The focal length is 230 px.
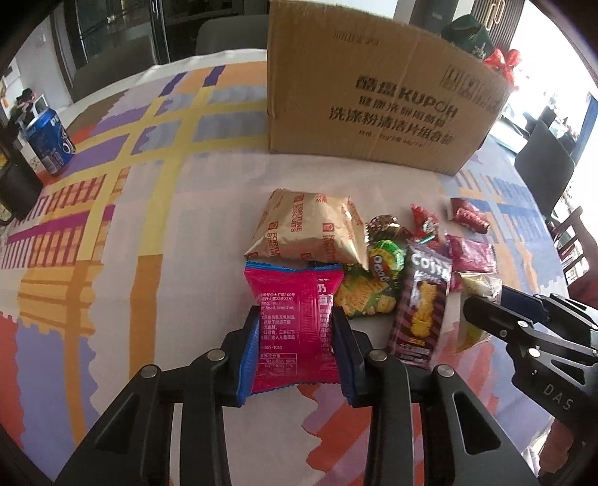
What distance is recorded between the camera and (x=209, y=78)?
31.0 cm

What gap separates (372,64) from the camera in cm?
11.9

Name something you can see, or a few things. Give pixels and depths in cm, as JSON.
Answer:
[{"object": "cardboard box", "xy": [378, 97], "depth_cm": 14.7}, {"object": "pink packet", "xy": [295, 329], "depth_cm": 10.2}, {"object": "Costa packet", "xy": [422, 303], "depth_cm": 13.6}]

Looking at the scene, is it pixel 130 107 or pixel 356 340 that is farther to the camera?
pixel 130 107

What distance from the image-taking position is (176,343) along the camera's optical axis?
0.429 ft

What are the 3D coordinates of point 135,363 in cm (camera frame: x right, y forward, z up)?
(-11.4, 11.9, -7.7)

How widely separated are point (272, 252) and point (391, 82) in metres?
0.161

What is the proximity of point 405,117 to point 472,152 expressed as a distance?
4.11 inches

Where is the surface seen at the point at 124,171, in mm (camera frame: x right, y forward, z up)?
(-197, 196, 95)

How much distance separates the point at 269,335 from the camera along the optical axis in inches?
4.01

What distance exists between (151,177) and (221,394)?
21.9cm

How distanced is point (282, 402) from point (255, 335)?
0.211ft

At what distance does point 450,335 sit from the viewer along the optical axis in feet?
0.480

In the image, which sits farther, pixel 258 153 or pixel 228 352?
pixel 258 153

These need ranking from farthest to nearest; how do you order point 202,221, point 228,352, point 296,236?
1. point 202,221
2. point 296,236
3. point 228,352

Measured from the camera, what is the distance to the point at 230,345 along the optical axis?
87 millimetres

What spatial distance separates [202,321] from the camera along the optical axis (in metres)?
0.139

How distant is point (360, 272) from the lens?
150 mm
